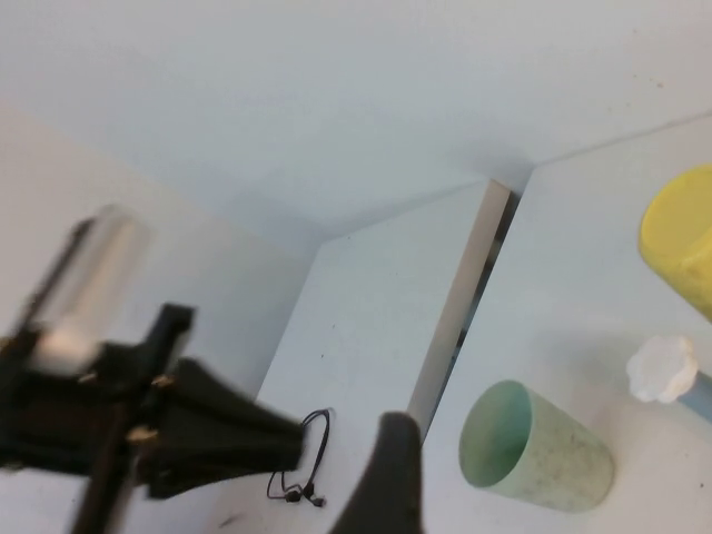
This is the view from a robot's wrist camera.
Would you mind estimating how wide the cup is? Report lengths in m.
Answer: 0.066 m
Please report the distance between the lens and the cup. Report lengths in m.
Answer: 0.435 m
